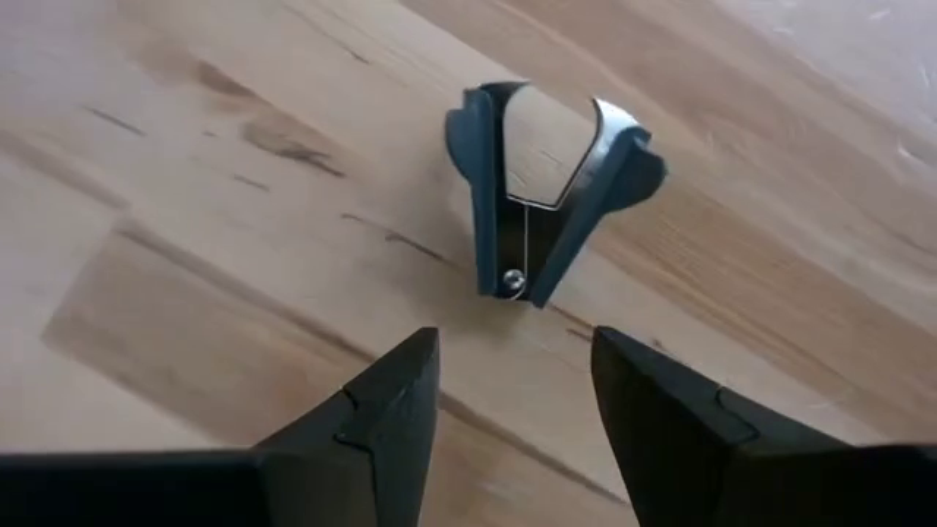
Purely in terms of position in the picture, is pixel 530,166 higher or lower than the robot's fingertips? Pixel 530,166 is higher in the picture.
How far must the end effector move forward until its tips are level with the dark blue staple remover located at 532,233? Looks like 1.6 cm.
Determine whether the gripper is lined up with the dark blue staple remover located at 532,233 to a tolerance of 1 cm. No
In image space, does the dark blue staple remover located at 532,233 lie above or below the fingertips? The dark blue staple remover located at 532,233 appears above the fingertips in the 2D image.
